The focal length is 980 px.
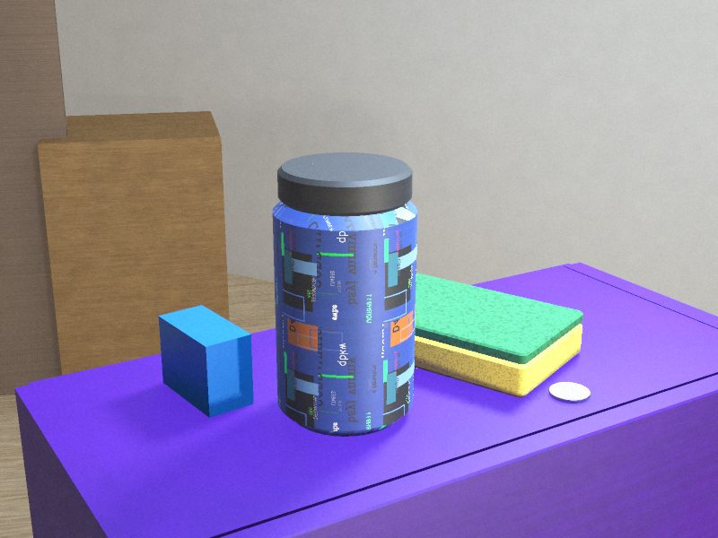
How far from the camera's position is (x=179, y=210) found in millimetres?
3015

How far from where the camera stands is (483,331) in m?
0.50

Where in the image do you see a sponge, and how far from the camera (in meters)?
(491, 335), 0.495 meters

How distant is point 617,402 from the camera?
0.48m

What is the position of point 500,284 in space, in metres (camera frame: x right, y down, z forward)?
(0.092, 0.010, 0.637)

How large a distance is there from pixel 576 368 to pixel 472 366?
62 millimetres

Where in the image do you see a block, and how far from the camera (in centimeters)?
(206, 360), 45.3 centimeters

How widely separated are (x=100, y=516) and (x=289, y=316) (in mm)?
114

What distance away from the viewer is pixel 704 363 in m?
0.52

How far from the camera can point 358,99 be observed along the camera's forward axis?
3.73 m

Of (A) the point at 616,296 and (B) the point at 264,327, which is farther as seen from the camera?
(B) the point at 264,327

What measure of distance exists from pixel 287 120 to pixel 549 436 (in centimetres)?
356.0

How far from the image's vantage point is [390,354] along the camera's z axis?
0.43 meters

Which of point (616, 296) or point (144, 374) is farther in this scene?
point (616, 296)

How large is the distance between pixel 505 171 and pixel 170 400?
313.1 centimetres

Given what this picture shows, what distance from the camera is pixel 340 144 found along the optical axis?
12.576 feet

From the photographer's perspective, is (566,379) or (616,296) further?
(616,296)

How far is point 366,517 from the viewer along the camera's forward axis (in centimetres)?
39.1

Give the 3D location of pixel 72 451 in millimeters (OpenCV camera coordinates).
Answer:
(-126, 80, 432)
